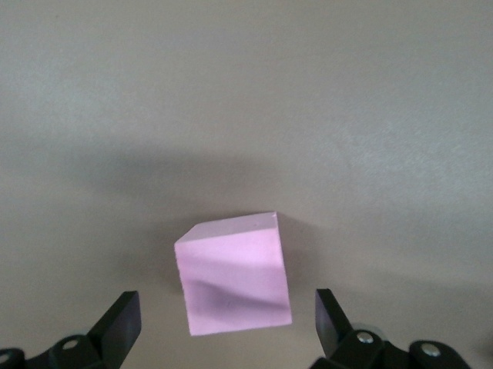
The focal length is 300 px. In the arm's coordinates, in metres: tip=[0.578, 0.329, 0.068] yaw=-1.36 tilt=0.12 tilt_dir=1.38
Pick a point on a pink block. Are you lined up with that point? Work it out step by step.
Pink block: at (228, 257)
Where the gripper would land: (232, 285)
Offset right in the picture ≈ -0.003 m
Offset up in the picture ≈ 0.017 m
Picture right, in the arm's axes = (cos(yaw), sin(yaw)) = (cos(-1.36), sin(-1.36)) = (0.209, -0.978)
Picture up, in the arm's axes = (-sin(yaw), cos(yaw)) = (0.978, 0.209)
Move = offset right × picture right + offset up × picture up = -0.003 × (0.209, -0.978) + 0.017 × (0.978, 0.209) = (0.016, 0.006) m
Goal = tip + move = (0.578, 0.329) + (0.016, 0.006) = (0.594, 0.335) m
Length of the move = √(0.016² + 0.006²) = 0.017 m
Lined up (within 0.02 m)? 0.017 < 0.02, so yes
